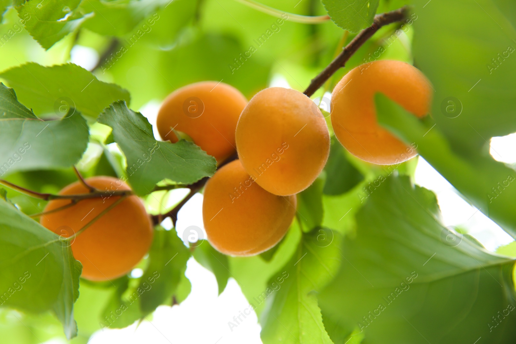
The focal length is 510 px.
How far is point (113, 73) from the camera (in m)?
0.319
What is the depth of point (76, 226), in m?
0.231
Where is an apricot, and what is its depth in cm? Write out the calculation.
Pixel: (105, 232)
Opposite edges: (59, 193), (140, 260)
Apparent size = √((140 - 59)² + (260 - 193)²) = 105 px
Actual size ≈ 4.8 cm
Distance from the camera = focal length × actual size / apparent size = 510 × 4.8 / 105 = 23.3 cm
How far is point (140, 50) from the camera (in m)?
0.314
